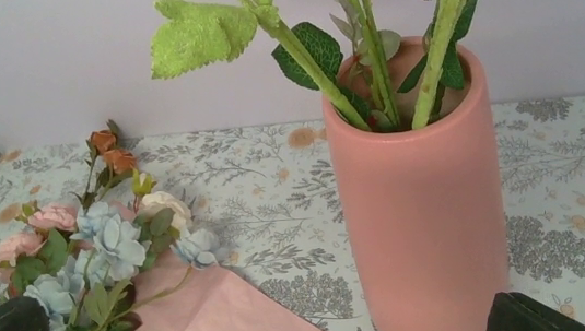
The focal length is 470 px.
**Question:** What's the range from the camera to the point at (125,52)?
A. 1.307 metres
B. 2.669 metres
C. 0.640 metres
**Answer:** C

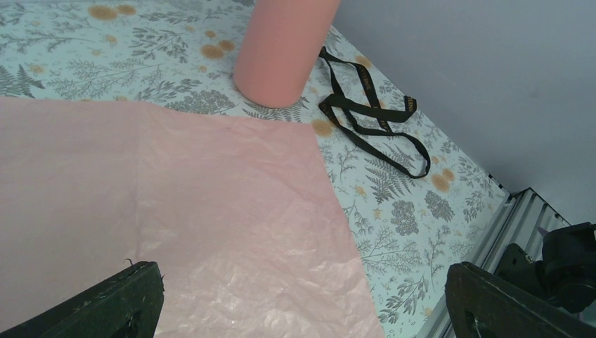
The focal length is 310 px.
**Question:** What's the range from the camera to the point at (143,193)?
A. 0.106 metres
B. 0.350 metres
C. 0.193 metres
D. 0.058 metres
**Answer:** B

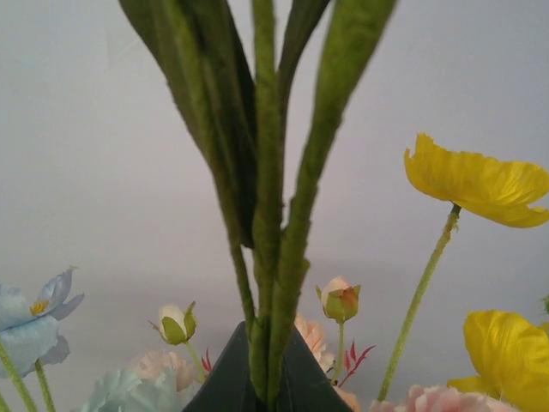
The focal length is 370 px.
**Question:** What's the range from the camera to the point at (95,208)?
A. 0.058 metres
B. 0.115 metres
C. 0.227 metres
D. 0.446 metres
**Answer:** D

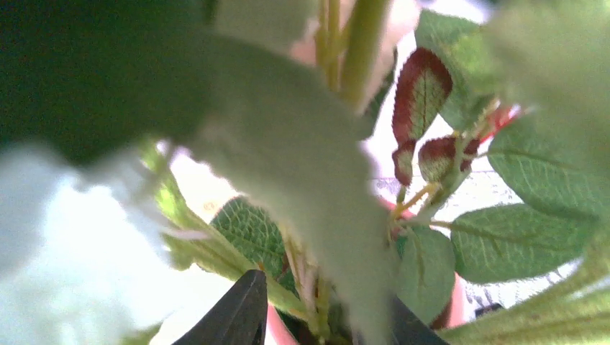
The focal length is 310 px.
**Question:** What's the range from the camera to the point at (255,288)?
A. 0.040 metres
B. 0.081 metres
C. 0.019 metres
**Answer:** B

